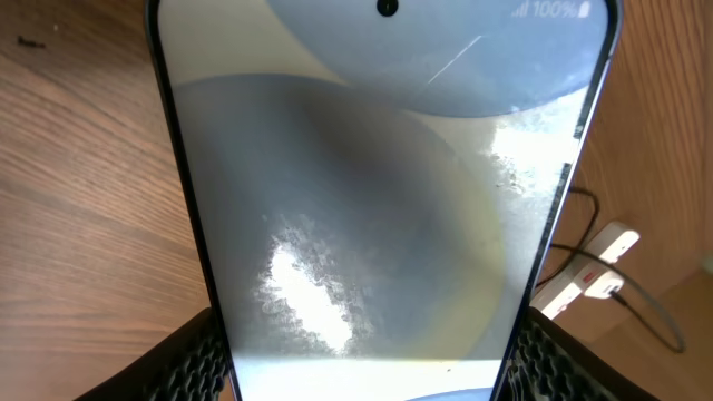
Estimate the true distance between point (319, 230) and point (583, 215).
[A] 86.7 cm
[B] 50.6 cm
[B]
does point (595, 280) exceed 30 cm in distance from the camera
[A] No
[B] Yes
[B]
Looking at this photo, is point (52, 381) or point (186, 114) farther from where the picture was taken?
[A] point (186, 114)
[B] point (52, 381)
[B]
